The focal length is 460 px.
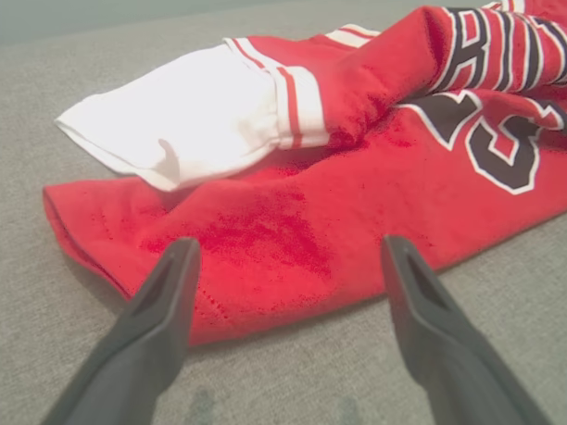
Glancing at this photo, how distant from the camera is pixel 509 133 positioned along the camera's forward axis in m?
0.225

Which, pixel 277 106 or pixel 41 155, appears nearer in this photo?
pixel 277 106

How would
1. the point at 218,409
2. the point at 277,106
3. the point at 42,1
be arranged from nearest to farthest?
the point at 218,409, the point at 277,106, the point at 42,1

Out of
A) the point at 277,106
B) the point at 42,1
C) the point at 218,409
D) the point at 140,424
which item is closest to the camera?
the point at 140,424

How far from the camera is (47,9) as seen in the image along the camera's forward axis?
0.568m

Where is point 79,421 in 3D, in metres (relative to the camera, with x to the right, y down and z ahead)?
(-0.029, 0.030, 0.067)

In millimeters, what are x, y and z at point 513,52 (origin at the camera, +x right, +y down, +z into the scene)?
(108, -75, 207)

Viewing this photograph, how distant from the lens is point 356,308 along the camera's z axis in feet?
0.574

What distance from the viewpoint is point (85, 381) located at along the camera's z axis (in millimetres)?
72

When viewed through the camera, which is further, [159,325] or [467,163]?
[467,163]

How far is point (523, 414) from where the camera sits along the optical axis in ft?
0.206

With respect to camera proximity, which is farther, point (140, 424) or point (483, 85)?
point (483, 85)

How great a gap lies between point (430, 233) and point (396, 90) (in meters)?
0.063

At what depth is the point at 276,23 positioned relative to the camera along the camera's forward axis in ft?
1.192

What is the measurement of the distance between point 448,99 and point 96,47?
0.808 feet

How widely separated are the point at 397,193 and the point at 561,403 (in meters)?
0.095

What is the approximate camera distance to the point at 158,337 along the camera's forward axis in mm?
82

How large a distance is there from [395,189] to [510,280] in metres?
0.066

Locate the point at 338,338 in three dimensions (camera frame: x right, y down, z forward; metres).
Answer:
(0.020, 0.045, 0.167)

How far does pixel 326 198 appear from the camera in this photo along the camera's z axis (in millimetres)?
165

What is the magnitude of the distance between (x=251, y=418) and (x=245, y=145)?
0.097 m

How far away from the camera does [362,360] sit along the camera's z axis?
163 mm

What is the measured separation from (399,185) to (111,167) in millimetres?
131
